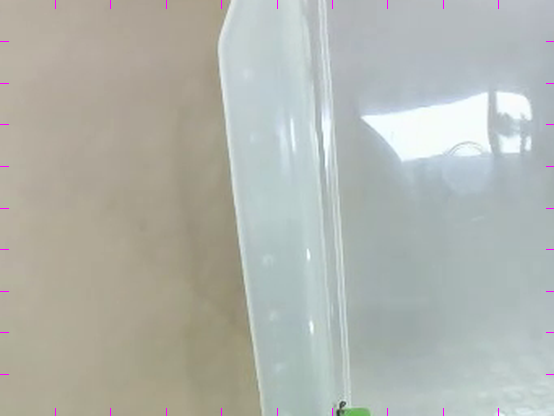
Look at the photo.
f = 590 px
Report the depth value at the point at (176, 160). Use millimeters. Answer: 179 mm
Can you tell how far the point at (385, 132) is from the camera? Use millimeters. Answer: 181 mm
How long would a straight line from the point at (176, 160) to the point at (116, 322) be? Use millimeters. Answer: 58 mm
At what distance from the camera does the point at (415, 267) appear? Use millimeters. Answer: 192 mm
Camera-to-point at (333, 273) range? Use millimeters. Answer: 190 mm
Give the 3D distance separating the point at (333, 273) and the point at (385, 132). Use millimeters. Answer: 48 mm
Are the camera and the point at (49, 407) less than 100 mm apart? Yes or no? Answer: No
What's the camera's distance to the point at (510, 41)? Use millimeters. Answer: 177 mm
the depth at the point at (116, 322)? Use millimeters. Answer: 189 mm
